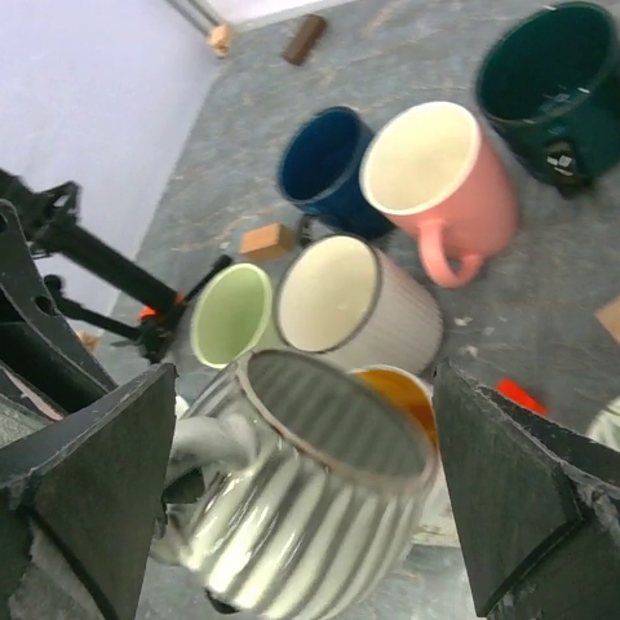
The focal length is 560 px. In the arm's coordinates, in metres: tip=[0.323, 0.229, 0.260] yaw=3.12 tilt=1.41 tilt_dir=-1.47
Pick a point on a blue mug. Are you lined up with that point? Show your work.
Blue mug: pixel (330, 142)
Where the gripper would land if lowered vertically: (568, 497)
Gap right in the picture ≈ -0.118 m
Gap up in the picture ≈ 0.296 m
Picture right, in the arm's axes = (cos(yaw), sin(yaw)) = (cos(3.12), sin(3.12)) = (-1.000, 0.022)
Picture up, in the arm's axes = (-sin(yaw), cos(yaw)) = (-0.022, -1.000)
Move = gap right × picture right + gap up × picture up = -0.118 × (-1.000, 0.022) + 0.296 × (-0.022, -1.000) = (0.111, -0.299) m
New position = tip + move = (0.323, 0.229) + (0.111, -0.299) = (0.434, -0.070) m
Length of the move = √(0.111² + (-0.299)²) = 0.319 m
Lined up (within 0.02 m)? 0.319 ≥ 0.02, so no
